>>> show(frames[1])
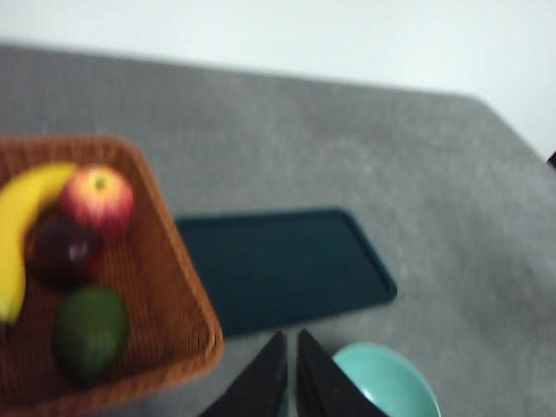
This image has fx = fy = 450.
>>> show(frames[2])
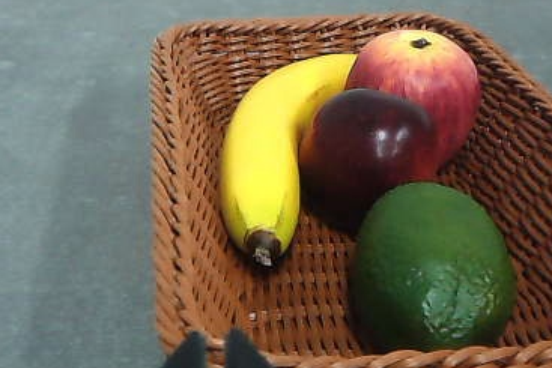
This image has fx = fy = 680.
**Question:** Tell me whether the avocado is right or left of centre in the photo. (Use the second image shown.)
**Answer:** Right

